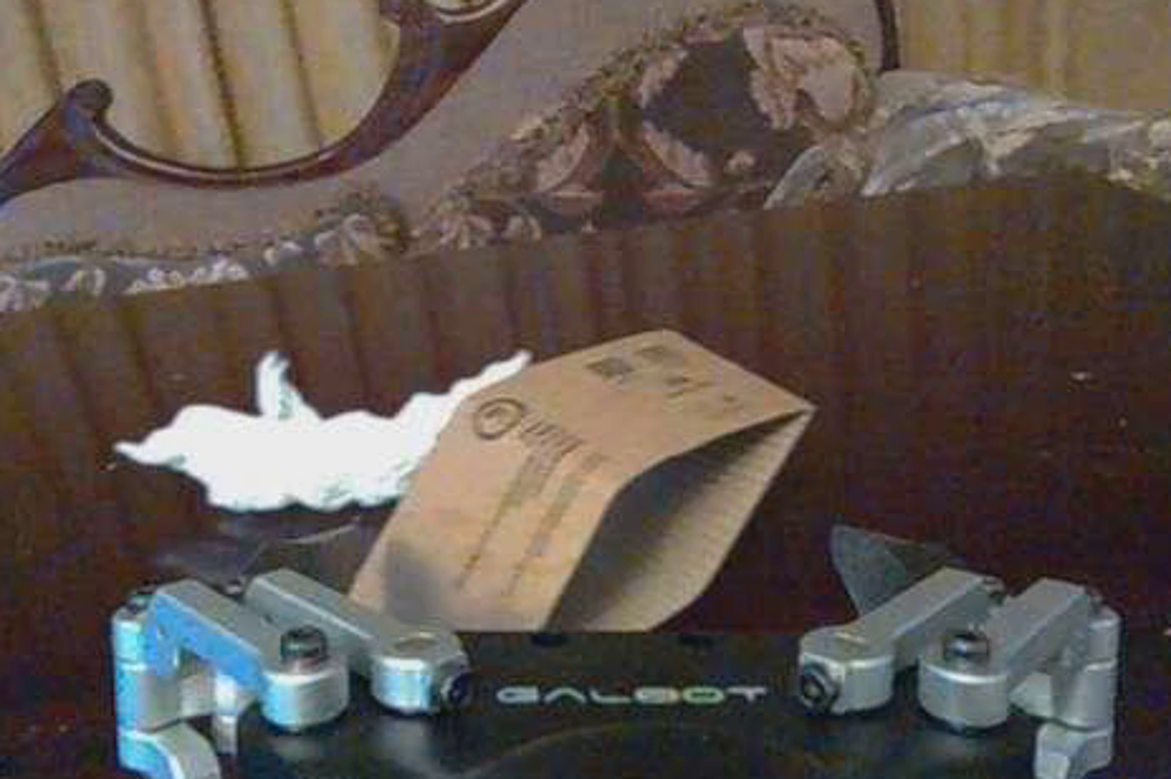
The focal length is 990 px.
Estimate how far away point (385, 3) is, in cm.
165.7
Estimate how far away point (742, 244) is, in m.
0.500
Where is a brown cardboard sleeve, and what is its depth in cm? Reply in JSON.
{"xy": [603, 479], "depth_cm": 20.7}
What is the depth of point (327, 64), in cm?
217.4
